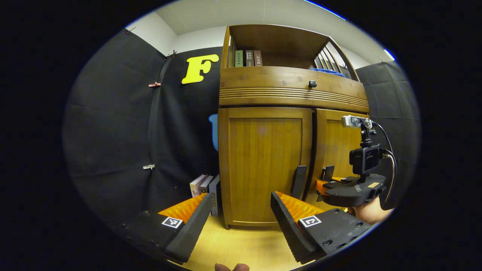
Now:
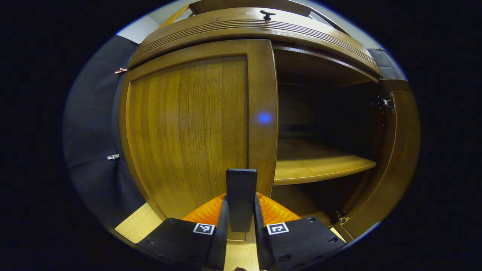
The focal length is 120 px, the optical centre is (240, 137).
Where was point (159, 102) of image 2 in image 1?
[258, 137]
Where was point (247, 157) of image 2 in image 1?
[299, 163]
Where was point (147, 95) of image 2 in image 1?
[248, 132]
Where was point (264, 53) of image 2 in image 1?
[309, 118]
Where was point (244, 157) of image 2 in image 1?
[298, 163]
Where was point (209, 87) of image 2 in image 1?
[286, 134]
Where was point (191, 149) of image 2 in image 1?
[275, 161]
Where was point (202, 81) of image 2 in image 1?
[283, 131]
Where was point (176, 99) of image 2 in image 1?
[270, 137]
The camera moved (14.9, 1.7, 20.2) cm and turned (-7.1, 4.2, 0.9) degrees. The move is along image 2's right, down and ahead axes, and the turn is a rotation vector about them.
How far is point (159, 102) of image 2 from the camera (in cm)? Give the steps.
Match in image 1: (258, 137)
Lens distortion: too large to triangulate
Estimated depth ≈ 14.4 cm
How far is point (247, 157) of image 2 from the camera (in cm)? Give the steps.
Match in image 1: (299, 163)
Lens distortion: too large to triangulate
Estimated depth ≈ 15.4 cm
